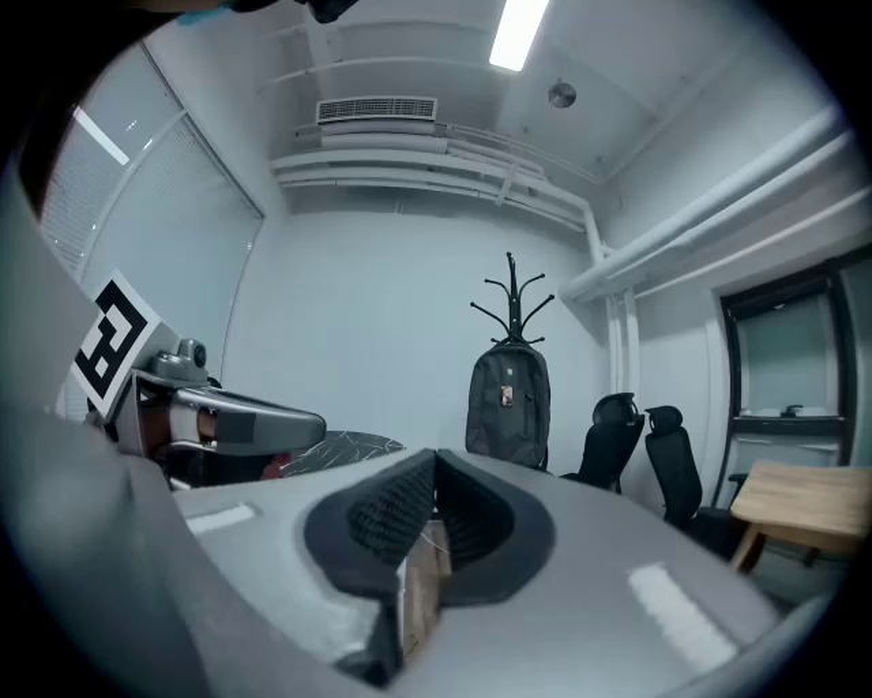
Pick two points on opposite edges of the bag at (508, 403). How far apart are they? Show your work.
True size ≈ 29.7 cm
Edge pixels: (469, 401), (549, 407)
Apparent size = sqrt((549 - 469)^2 + (407 - 401)^2) = 80 px
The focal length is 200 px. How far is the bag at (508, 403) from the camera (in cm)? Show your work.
Distance from the camera = focal length * true size / apparent size = 200 * 29.7 / 80 = 74.2 cm
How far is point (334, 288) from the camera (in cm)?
152.5
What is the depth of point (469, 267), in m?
1.697
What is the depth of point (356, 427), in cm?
138.7
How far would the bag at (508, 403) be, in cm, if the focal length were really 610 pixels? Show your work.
Distance from the camera = focal length * true size / apparent size = 610 * 29.7 / 80 = 226.5 cm
